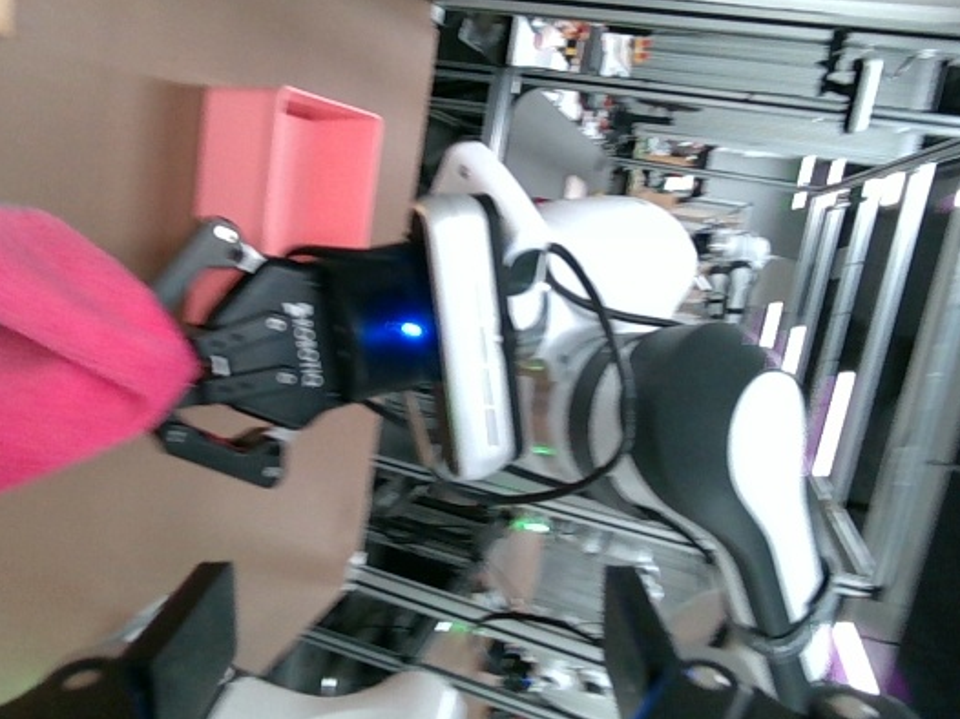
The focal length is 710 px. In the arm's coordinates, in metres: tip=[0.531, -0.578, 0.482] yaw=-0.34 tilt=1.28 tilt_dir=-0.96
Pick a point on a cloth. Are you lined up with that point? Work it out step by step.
Cloth: at (77, 365)
Spot straight below the gripper: left of the picture
Error right in the picture ~ 0.053 m
Error up in the picture ~ -0.023 m
Picture right, in the arm's axes = (cos(yaw), sin(yaw)) = (cos(-0.34), sin(-0.34)) = (0.943, -0.333)
Picture up, in the arm's axes = (-sin(yaw), cos(yaw)) = (0.333, 0.943)
Move = error right * picture right + error up * picture up = 0.053 * (0.943, -0.333) + (-0.023) * (0.333, 0.943) = (0.042, -0.039) m
Target = tip + move = (0.531, -0.578) + (0.042, -0.039) = (0.573, -0.617) m
Length of the move = sqrt(0.042**2 + (-0.039)**2) = 0.057 m
Lined up (within 0.02 m)? 0.057 >= 0.02, so no
